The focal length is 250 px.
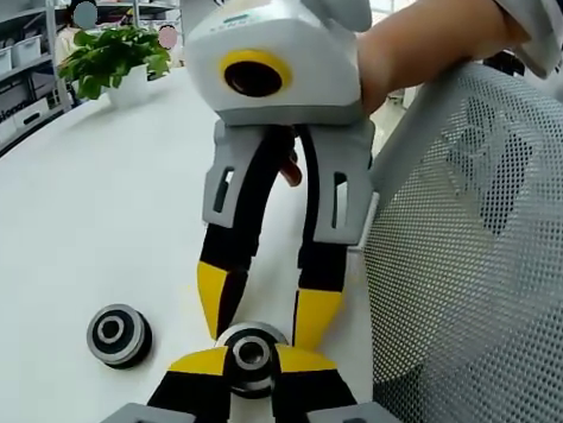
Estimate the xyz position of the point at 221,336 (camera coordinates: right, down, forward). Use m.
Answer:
(-0.032, 0.069, 0.124)

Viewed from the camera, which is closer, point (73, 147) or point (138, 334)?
point (138, 334)

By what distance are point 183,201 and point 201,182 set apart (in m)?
0.038

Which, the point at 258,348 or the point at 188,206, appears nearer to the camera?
the point at 258,348

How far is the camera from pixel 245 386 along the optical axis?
0.104 m

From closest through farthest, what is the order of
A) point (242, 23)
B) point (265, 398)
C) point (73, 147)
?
point (242, 23)
point (265, 398)
point (73, 147)

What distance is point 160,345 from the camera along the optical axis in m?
0.129

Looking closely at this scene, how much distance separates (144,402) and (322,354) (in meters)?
0.112

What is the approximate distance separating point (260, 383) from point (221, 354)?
0.103 ft

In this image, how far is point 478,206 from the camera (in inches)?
5.64

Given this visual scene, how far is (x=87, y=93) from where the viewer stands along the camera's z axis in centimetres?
52.1

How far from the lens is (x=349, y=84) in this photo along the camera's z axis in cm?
9.1

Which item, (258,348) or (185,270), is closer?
(258,348)

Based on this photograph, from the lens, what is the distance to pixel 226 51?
0.255 ft

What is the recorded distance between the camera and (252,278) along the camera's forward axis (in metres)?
0.176

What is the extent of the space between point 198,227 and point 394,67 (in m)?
0.216

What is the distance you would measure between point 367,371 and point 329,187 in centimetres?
11.1

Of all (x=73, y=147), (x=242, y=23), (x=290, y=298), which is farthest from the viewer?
(x=73, y=147)

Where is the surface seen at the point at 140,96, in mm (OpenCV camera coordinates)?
(-430, -372, 646)

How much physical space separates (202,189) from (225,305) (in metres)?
0.158

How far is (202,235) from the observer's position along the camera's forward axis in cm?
20.7

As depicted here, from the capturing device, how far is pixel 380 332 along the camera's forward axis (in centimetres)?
16.3

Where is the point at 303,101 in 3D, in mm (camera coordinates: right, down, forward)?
(10, -48, 103)
